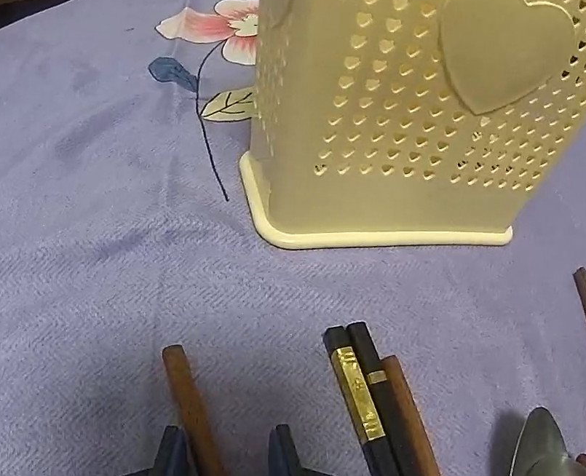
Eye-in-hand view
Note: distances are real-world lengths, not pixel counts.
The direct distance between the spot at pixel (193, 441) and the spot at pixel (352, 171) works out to 0.10 meters.
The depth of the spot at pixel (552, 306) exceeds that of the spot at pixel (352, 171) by 0.03 meters.
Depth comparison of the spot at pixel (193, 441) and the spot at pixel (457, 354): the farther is the spot at pixel (457, 354).
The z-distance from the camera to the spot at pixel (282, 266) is 0.17 meters.
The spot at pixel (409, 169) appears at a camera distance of 0.16 meters.
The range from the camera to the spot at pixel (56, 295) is 0.14 meters.
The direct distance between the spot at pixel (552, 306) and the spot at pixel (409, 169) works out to 0.10 meters.
